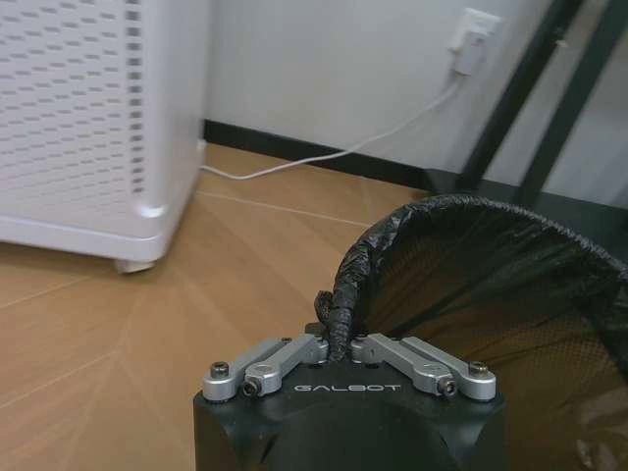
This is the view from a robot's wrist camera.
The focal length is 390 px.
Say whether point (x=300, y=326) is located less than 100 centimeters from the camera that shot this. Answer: yes
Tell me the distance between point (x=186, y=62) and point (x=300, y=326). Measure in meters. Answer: It's about 0.397 meters.
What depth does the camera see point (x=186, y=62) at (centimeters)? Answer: About 49.1 centimeters.
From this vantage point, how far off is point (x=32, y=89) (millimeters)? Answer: 390 millimeters or so.
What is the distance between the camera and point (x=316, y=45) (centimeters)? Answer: Approximately 84.2 centimeters.
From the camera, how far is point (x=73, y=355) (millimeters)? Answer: About 466 millimeters from the camera.
